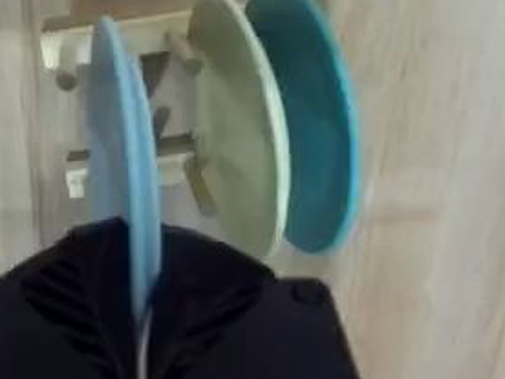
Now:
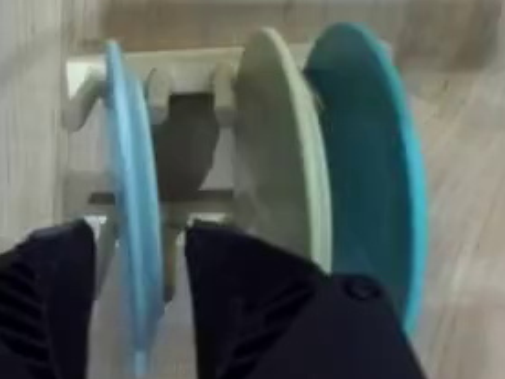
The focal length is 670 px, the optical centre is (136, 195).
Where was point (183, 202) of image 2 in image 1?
hidden
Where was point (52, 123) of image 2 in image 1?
[22, 108]
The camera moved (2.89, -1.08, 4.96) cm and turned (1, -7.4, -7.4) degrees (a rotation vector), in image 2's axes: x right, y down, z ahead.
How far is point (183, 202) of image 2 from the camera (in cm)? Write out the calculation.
In image 1: hidden, so can't triangulate
Estimated depth ~ 29.5 cm
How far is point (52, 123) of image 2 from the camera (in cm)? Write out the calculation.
In image 1: (22, 108)
Lens distortion: small
With the camera's turn undone = (22, 108) rotated by (-1, 7.4, 7.4) degrees = (121, 113)
Parallax in x = 121 - 52 = 69 px
Pixels from centre = 121 - 136 = -15 px
Depth = (focal length * move right - pixels from centre * move ahead) / parallax = (670 * 2.89 - (-15) * 4.96) / 69 = (1936.3 - (-74.4)) / 69 = 2010.7 / 69 = 29.1 cm
